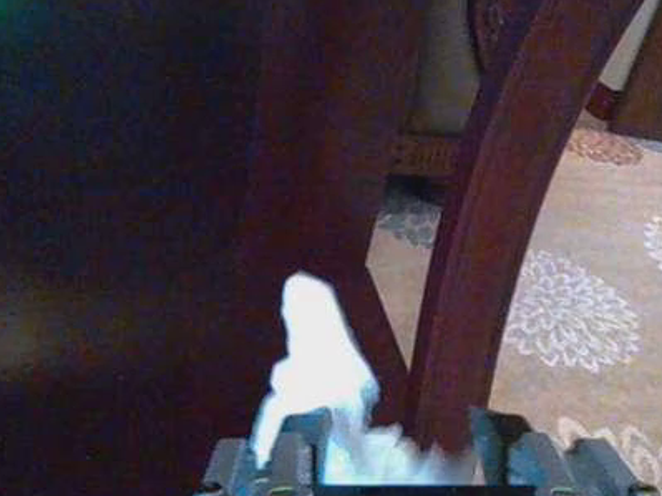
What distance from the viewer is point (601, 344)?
1015 mm

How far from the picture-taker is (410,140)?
1147 mm

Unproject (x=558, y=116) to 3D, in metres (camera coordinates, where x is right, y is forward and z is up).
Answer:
(0.157, 0.443, 0.091)

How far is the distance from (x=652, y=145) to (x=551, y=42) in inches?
63.78

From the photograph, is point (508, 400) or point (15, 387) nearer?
point (15, 387)

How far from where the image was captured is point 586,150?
169.5 centimetres

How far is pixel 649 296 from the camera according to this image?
3.793ft

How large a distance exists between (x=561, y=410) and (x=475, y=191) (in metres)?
0.534

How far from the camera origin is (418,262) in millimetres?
1112

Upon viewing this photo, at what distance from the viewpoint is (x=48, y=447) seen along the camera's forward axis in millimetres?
620

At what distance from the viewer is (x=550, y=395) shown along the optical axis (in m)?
0.901

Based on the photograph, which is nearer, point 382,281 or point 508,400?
point 508,400

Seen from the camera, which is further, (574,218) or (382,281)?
(574,218)

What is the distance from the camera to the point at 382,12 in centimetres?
76.8

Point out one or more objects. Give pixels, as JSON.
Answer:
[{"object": "crumpled white tissue", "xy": [321, 377]}]

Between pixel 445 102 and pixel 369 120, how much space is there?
0.346 metres

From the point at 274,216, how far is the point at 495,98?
0.467 meters

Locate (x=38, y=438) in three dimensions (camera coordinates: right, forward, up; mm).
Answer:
(-276, 621, -181)
